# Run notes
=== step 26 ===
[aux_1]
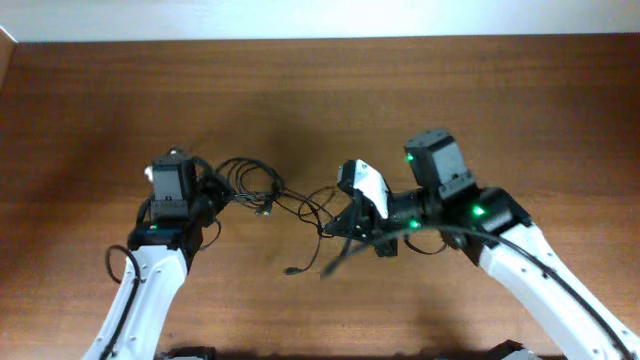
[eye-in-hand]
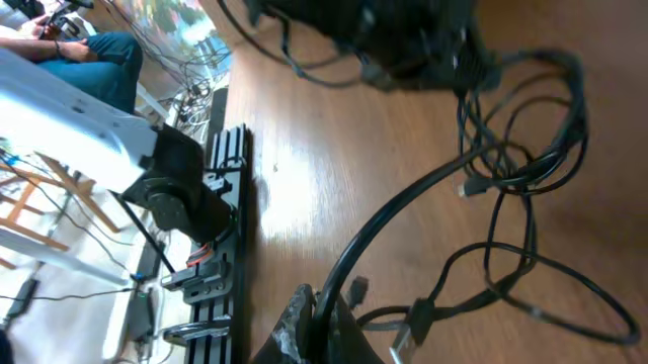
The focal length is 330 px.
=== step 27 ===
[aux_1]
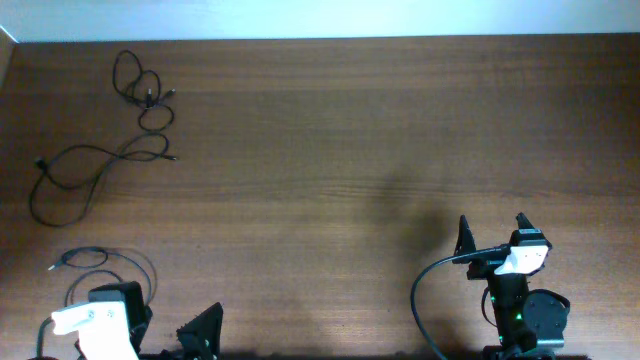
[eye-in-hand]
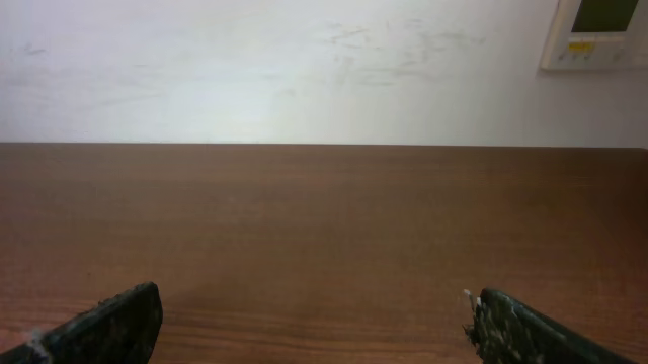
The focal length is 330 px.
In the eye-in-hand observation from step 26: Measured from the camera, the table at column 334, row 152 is 0.472 metres away.
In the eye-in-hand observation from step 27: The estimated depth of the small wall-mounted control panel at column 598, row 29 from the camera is 0.507 metres.
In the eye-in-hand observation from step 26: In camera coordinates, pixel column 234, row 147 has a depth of 0.531 metres.
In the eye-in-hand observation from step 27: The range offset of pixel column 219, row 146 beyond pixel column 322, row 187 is 0.139 metres.
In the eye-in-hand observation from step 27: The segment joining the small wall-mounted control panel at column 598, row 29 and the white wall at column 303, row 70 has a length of 0.469 metres.
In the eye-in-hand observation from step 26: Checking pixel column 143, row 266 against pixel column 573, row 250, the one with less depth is pixel column 573, row 250.
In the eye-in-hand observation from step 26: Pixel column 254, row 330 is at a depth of 0.363 metres.
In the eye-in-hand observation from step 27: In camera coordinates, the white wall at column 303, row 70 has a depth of 0.568 metres.
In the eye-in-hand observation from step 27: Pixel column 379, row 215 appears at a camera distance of 0.424 metres.
